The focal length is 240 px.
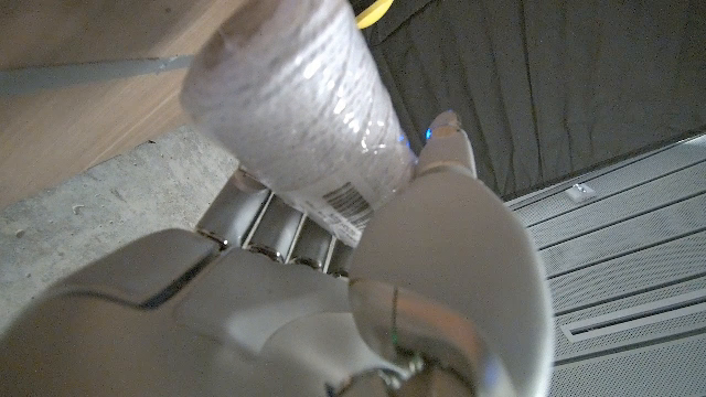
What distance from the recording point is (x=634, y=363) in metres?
1.037

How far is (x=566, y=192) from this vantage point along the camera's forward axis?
179.0 cm

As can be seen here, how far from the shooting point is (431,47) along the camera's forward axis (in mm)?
741

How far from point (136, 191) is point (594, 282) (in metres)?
1.928

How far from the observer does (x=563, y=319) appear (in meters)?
1.265

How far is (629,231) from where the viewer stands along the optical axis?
1403mm

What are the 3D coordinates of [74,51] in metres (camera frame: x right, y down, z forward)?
(-0.110, -0.057, 0.099)

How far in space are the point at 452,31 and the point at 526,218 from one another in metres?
1.592

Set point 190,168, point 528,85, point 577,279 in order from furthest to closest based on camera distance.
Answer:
point 577,279, point 528,85, point 190,168

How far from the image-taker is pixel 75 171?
0.261 m

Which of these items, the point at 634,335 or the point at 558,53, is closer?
the point at 558,53

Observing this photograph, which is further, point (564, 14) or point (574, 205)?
point (574, 205)

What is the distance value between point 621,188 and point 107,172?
97.18 inches

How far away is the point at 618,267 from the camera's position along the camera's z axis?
1.309 metres

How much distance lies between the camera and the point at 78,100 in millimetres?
136

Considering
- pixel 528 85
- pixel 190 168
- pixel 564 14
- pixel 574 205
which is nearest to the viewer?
pixel 190 168

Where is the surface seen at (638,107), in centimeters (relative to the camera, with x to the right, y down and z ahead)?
(96.7, -29.9, 81.6)

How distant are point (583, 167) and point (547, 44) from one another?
48.2 centimetres

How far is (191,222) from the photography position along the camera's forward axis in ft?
1.299

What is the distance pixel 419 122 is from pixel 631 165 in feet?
6.119

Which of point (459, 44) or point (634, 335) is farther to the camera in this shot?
point (634, 335)

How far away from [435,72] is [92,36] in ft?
2.787

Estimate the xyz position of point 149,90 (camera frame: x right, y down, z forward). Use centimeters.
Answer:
(-15.3, -8.1, 18.8)
